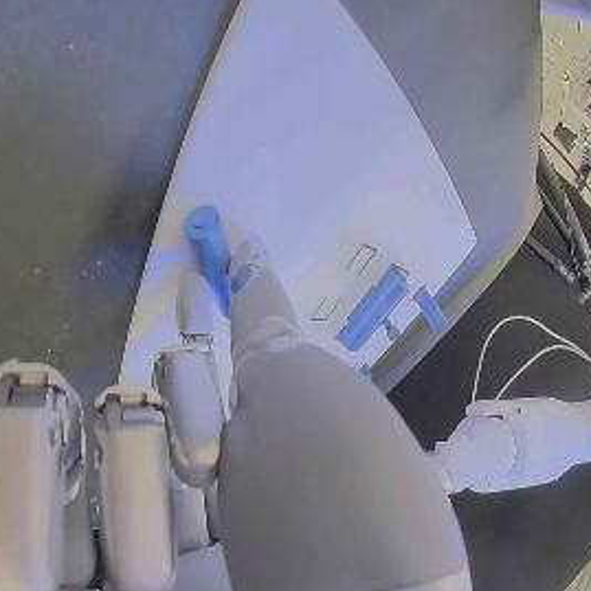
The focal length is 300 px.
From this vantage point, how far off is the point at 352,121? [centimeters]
about 13.1cm
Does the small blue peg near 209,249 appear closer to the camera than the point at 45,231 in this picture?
no
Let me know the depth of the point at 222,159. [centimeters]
about 10.6cm
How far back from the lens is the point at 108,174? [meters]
about 0.085m
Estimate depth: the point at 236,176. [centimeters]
about 11.5cm
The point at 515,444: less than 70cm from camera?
yes
